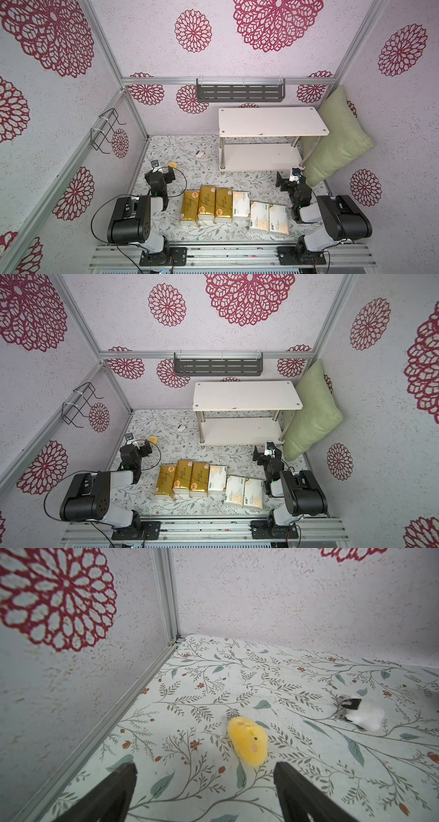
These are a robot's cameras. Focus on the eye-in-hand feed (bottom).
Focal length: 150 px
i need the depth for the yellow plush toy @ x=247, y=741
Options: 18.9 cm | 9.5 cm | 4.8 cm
18.9 cm

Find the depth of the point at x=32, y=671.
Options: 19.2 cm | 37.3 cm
19.2 cm

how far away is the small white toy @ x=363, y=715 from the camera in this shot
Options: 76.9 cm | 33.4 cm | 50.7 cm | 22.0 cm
22.0 cm

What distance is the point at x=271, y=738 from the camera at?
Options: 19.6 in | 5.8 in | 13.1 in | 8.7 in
8.7 in

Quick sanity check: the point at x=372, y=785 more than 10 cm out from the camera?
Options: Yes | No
Yes

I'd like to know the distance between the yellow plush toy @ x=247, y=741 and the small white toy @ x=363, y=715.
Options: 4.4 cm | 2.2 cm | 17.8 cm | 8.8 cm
17.8 cm

